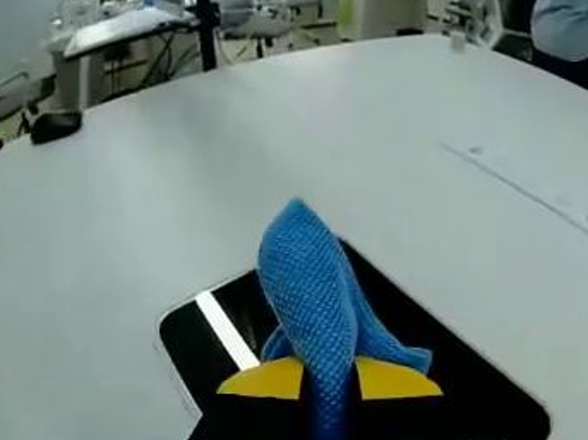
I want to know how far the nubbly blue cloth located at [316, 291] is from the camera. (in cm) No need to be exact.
11 cm

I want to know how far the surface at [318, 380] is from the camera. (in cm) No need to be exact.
9 cm

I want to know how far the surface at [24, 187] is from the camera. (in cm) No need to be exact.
38 cm

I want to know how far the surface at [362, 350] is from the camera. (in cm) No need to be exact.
11 cm

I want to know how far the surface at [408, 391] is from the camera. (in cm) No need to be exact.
8 cm

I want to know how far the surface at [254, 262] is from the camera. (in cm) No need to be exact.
28 cm

